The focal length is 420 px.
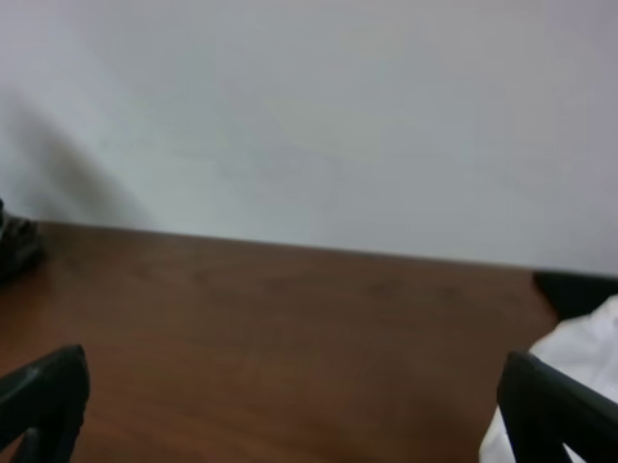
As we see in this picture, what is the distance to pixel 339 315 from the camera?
1.659 feet

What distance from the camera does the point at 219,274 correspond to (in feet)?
1.906

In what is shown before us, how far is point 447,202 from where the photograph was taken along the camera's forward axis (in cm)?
57.5

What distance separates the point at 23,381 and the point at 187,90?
0.547 meters

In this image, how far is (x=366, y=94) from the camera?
1.724 feet

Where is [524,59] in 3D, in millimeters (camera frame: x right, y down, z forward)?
(245, -195, 479)

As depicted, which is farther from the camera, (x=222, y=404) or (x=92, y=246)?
(x=92, y=246)

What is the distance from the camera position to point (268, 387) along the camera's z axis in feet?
1.345

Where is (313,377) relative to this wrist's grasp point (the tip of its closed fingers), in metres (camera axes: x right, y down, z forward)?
(0.008, 0.112, 0.326)

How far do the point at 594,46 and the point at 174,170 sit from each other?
21.63 inches

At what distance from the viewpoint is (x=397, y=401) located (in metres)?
0.397

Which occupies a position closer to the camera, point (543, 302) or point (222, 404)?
point (222, 404)

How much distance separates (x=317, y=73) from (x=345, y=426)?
0.402m

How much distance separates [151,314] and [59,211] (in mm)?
334

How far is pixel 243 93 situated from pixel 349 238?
255 millimetres

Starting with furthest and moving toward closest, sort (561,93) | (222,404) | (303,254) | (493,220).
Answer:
(303,254) > (493,220) > (561,93) > (222,404)

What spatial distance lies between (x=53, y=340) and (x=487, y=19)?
0.606m

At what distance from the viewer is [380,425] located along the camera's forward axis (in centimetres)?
37.4

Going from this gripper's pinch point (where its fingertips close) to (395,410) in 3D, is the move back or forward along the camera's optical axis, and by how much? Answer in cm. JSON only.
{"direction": "forward", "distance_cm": 29.3}

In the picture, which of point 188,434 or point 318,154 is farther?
point 318,154

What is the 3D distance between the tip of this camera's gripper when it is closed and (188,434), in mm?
321

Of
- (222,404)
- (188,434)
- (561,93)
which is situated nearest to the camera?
(188,434)

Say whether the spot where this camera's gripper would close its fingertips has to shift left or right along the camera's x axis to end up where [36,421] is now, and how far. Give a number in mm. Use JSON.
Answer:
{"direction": "left", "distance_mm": 46}

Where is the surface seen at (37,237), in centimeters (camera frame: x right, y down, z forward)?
(-40.5, 0.9, 60.5)

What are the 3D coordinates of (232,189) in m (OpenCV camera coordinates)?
(-0.115, -0.063, 0.621)

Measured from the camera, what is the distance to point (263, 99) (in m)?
0.550

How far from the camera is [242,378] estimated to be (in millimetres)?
419
